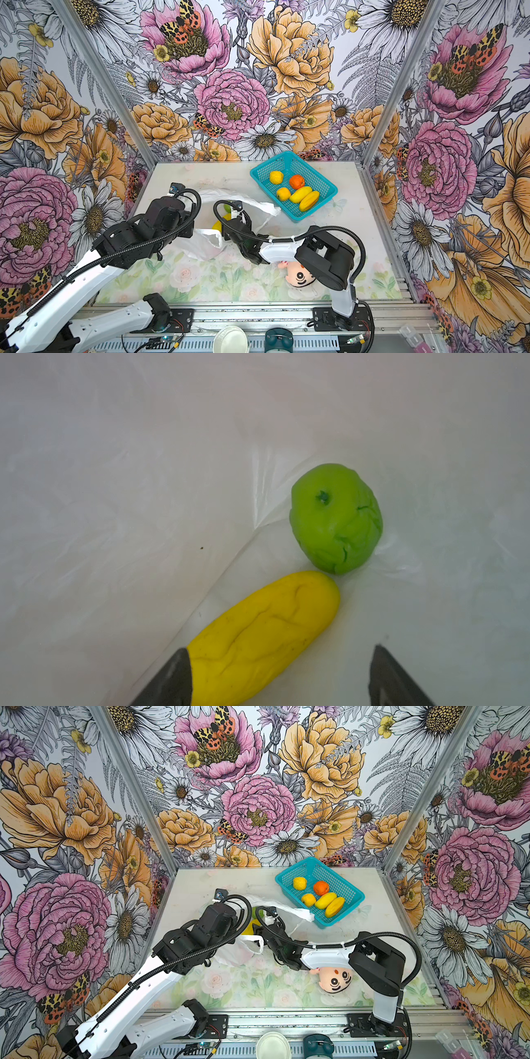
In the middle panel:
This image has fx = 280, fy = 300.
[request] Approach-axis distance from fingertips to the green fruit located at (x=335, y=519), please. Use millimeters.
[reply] 91 millimeters or so.
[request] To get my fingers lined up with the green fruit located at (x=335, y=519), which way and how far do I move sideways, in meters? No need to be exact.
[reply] Probably 0.04 meters to the right.
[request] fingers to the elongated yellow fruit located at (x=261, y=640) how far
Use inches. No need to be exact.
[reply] 3 inches away.
